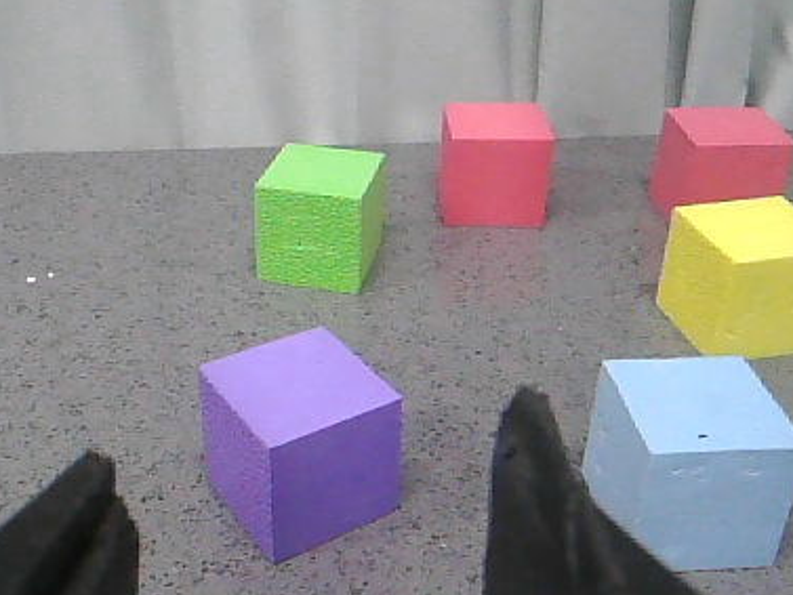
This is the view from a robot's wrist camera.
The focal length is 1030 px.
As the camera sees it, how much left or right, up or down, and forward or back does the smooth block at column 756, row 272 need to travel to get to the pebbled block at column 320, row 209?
20.8cm to the left; 3.6cm up; 5.9cm forward
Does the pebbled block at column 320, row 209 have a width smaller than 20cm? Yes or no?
Yes
